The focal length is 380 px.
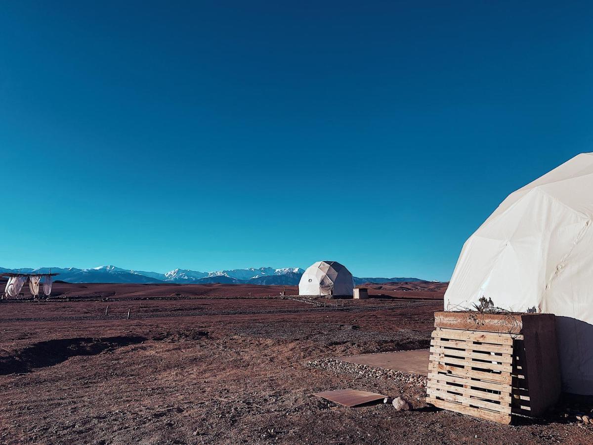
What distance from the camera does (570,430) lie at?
5.81 meters

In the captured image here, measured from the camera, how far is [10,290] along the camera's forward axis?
144 feet

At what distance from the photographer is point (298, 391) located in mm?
8250

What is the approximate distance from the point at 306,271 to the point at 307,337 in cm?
4226

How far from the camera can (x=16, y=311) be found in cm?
3083

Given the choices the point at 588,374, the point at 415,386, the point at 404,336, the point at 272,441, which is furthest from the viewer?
the point at 404,336

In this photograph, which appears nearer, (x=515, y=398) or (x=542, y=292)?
(x=515, y=398)

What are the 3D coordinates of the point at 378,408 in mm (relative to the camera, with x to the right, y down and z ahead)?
(1461, 3304, 6828)

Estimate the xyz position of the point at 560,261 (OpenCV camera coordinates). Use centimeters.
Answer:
(556, 82, 810)

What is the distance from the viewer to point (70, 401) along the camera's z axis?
8.05 m

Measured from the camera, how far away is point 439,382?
6.93 metres

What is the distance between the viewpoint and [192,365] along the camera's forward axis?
469 inches

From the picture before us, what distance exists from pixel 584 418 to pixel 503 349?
1653mm

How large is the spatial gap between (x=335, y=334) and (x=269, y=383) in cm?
895

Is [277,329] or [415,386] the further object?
[277,329]

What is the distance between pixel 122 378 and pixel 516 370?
9590 millimetres

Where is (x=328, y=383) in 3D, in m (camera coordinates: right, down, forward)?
(0.75, 3.72, 8.88)

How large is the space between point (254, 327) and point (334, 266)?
37.2 meters

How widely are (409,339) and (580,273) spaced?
29.1 feet

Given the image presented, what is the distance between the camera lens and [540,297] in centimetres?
812

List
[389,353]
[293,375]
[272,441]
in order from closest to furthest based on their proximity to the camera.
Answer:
[272,441], [293,375], [389,353]

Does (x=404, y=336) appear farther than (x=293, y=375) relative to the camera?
Yes

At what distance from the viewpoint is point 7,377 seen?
35.6 ft
